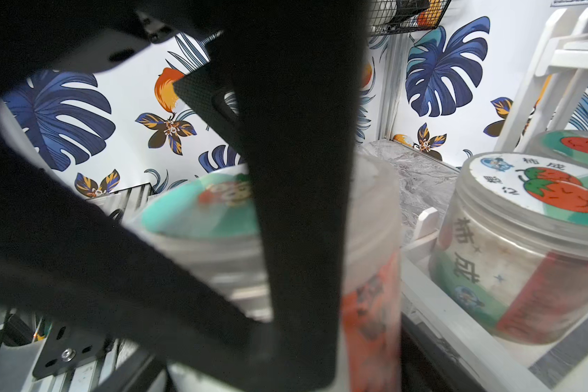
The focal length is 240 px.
What vertical jog, in the gripper frame, puts the fingertips in line with the tomato-printed lid @ <562, 191>?
a. down 3.0 centimeters
b. up 3.0 centimeters
b

Distance of the jar @ <536, 246> from the gripper fingertips?
a. 12.9 centimeters
b. 2.9 centimeters
c. 7.9 centimeters
d. 4.8 centimeters
a

side-to-side offset of the tomato-printed lid @ <562, 191> from fingertips
a. right 14.8 centimeters
b. left 14.8 centimeters
a

how much further does the gripper need to advance to be level with the tomato-printed lid @ <562, 191>
a. 11.0 centimeters
b. 5.4 centimeters
b

